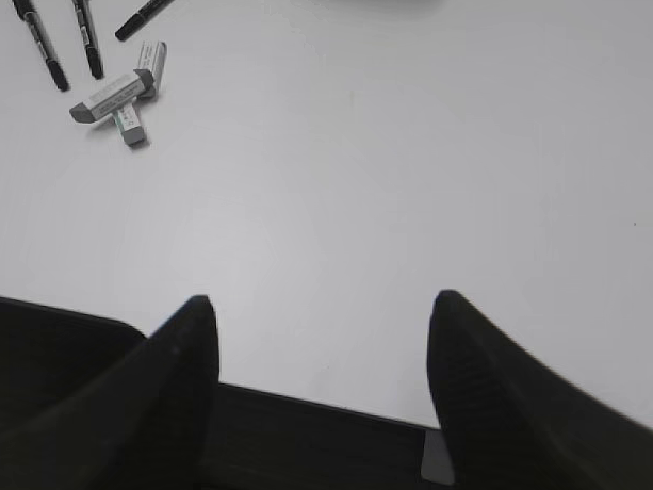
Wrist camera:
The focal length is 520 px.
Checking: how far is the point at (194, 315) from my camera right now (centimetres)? 10.5 cm
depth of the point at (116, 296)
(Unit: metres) 0.347 m
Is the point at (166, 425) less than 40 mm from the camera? no
